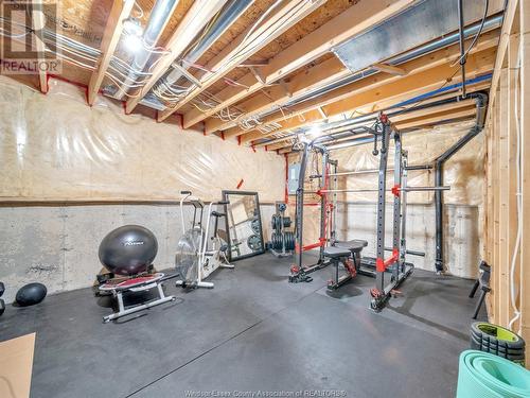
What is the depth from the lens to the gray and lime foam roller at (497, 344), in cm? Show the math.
Edges: (470, 331), (525, 350)
Real span across the view ≈ 31.2 cm
Apparent span = √((525 − 470)² + (350 − 331)²) = 58 px
Focal length ≈ 210 px
Depth = focal length × real span / apparent span = 210 × 31.2 / 58 = 113.0 cm
